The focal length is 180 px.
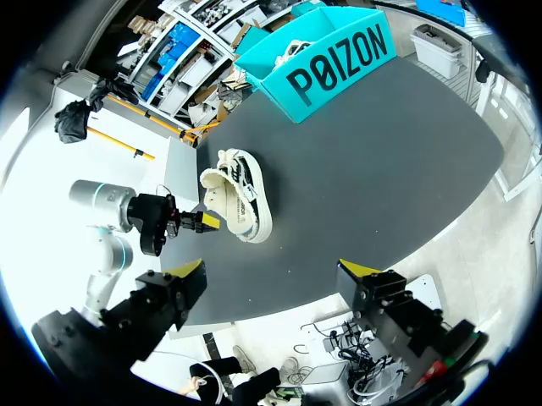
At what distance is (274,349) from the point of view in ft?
3.29

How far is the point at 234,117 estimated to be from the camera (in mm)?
607

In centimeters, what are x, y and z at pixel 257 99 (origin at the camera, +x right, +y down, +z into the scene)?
(-5.3, -36.6, 56.2)

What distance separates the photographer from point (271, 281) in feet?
1.12

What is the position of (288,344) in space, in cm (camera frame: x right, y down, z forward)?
(11.7, 101.9, 96.3)

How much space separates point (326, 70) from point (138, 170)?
200.3 centimetres

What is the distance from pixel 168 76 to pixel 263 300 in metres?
2.54

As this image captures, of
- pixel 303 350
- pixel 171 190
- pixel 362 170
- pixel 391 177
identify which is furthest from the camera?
pixel 303 350

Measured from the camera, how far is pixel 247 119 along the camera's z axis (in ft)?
1.81

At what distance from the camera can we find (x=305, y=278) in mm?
304

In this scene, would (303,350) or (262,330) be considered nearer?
(303,350)

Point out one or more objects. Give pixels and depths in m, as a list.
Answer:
- shoe (237, 199): 0.374 m

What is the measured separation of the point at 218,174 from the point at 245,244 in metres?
0.17

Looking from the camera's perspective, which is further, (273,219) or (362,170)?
(273,219)

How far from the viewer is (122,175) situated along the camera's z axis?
1.34 meters

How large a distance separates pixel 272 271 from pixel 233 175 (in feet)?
0.70

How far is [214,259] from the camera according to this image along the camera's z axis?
0.46 m

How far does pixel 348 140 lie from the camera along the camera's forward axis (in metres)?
0.33
